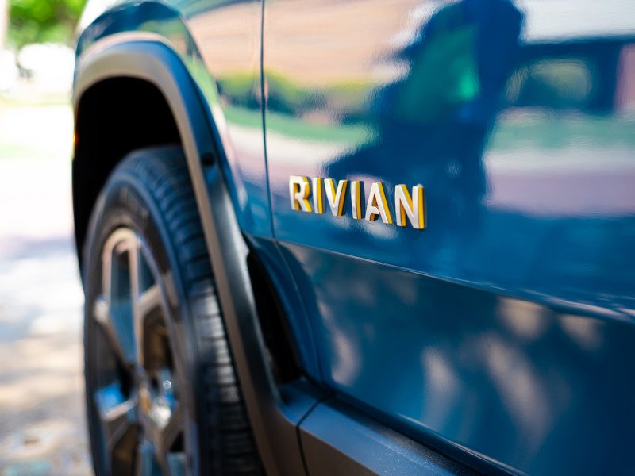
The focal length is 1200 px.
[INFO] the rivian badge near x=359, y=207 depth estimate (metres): 1.340
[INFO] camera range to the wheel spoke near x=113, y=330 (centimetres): 195.2
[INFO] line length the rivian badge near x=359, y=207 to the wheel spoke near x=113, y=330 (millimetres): 743
